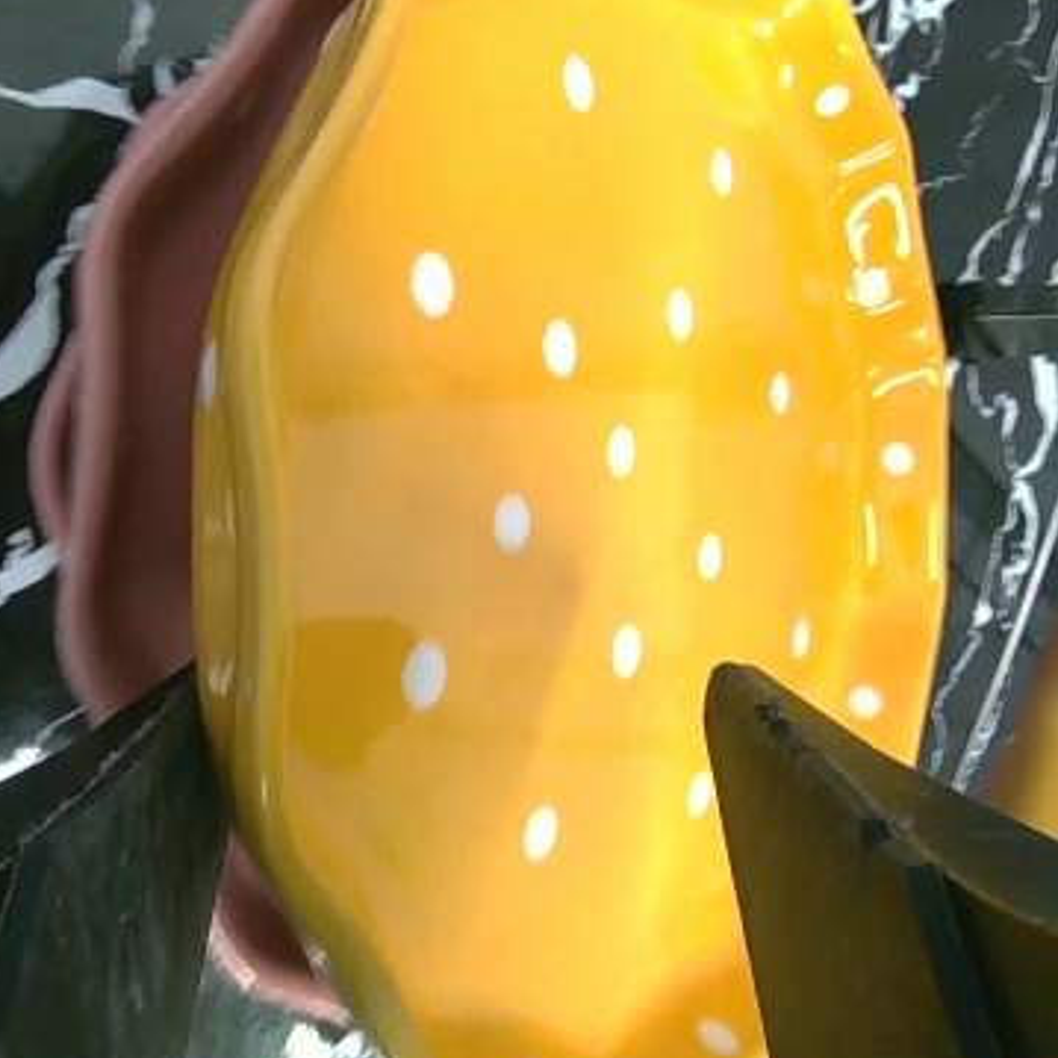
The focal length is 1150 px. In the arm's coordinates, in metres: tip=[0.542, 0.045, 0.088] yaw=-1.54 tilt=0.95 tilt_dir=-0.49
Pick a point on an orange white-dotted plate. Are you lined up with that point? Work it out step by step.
Orange white-dotted plate: at (570, 425)
Going straight down, the gripper lands at: (443, 682)
Offset right in the image ≈ 0.026 m
Offset up in the image ≈ 0.036 m
Image right, in the arm's axes = (cos(yaw), sin(yaw)) = (cos(-1.54), sin(-1.54)) = (0.031, -1.000)
Image up, in the arm's axes = (-sin(yaw), cos(yaw)) = (1.000, 0.031)
Move = offset right × image right + offset up × image up = 0.026 × (0.031, -1.000) + 0.036 × (1.000, 0.031) = (0.037, -0.025) m
New position = tip + move = (0.542, 0.045) + (0.037, -0.025) = (0.579, 0.020) m
Length of the move = √(0.037² + (-0.025)²) = 0.045 m
Lined up (within 0.02 m)? 0.045 ≥ 0.02, so no
